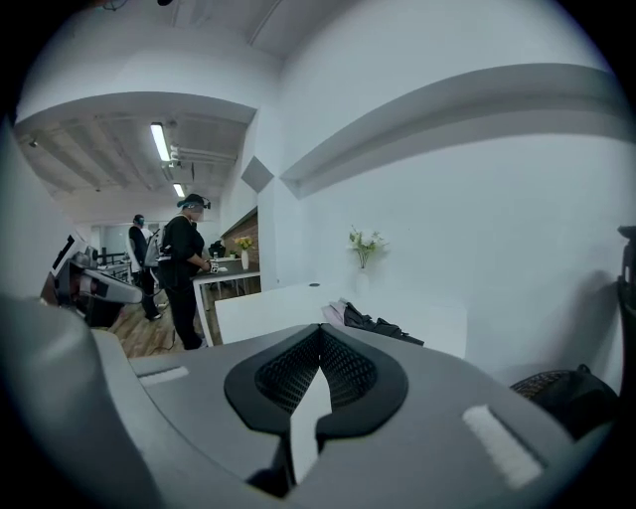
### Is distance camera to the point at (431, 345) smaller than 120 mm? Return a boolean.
False

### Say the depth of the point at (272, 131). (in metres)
0.928

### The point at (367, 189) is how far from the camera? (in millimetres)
641

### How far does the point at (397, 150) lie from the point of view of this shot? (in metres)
0.505

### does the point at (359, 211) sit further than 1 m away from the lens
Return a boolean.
False

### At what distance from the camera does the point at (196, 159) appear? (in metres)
2.328

